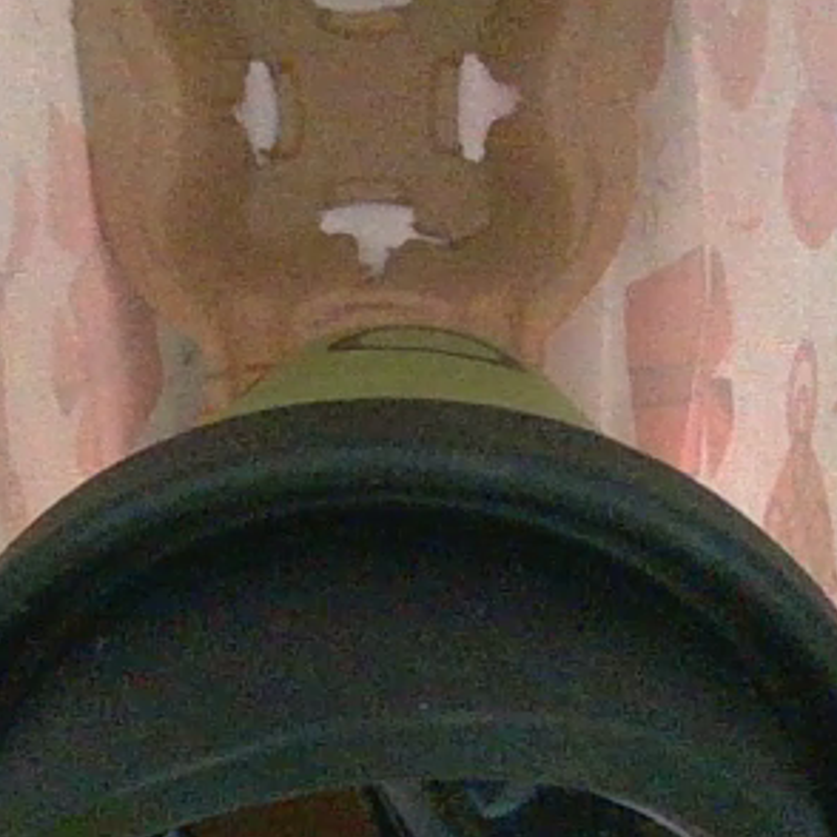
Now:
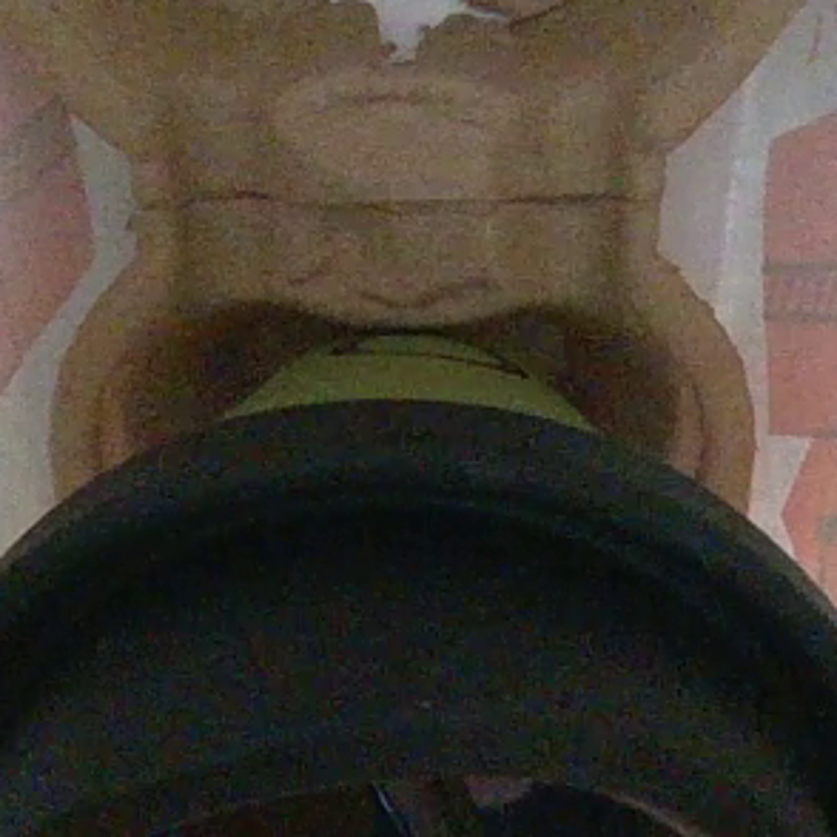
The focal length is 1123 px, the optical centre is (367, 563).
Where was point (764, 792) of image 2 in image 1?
on the gripper
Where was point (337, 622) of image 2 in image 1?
on the gripper
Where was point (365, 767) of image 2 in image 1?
on the gripper
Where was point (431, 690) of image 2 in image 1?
on the gripper
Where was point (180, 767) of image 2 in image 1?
on the gripper
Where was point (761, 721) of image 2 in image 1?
on the gripper
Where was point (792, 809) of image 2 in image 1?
on the gripper
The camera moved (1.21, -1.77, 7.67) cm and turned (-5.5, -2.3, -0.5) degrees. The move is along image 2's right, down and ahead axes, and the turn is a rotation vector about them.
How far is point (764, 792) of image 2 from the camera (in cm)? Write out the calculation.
Same point in image 1: it moves with the camera, so can't triangulate
Depth by eye ≈ 6.9 cm
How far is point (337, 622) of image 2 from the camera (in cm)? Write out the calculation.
Same point in image 1: it moves with the camera, so can't triangulate
Depth by eye ≈ 7.1 cm
